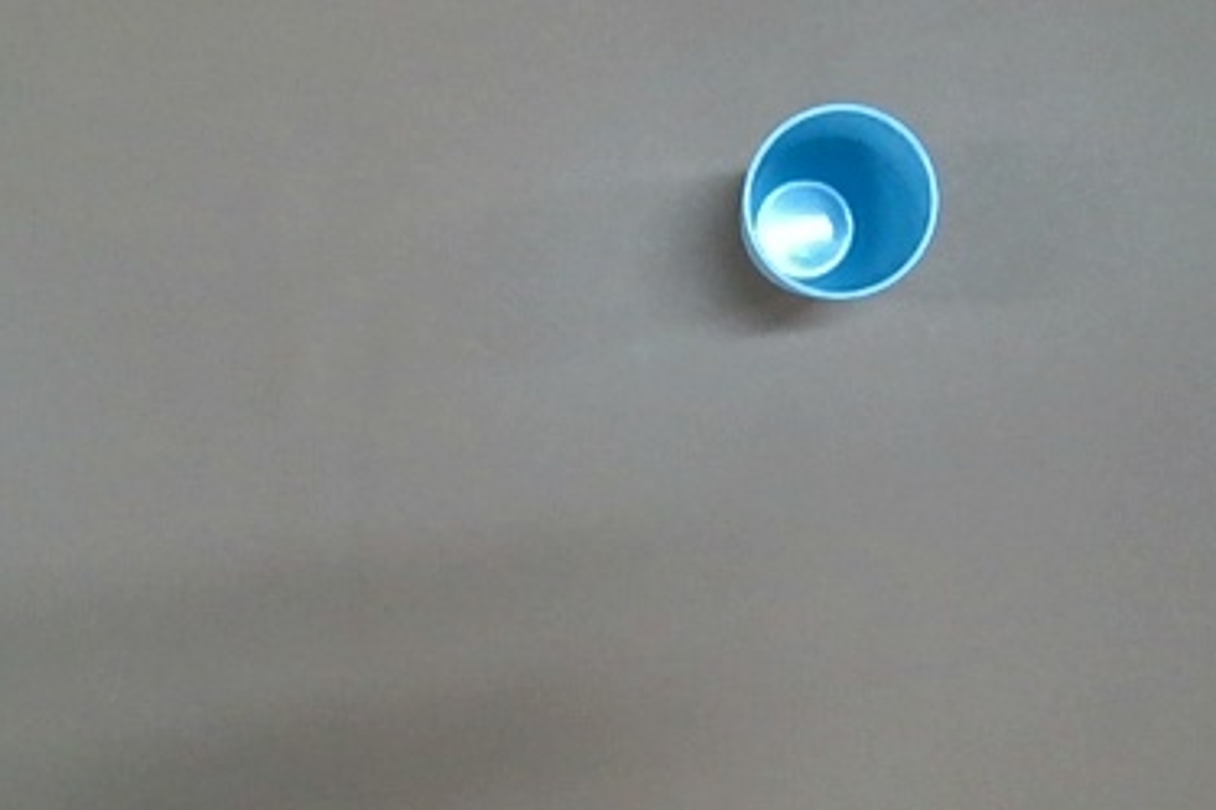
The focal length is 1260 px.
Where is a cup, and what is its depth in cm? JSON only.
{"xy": [837, 200], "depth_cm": 58.7}
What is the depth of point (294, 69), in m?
0.607
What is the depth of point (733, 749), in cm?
63.6
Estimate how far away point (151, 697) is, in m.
0.637
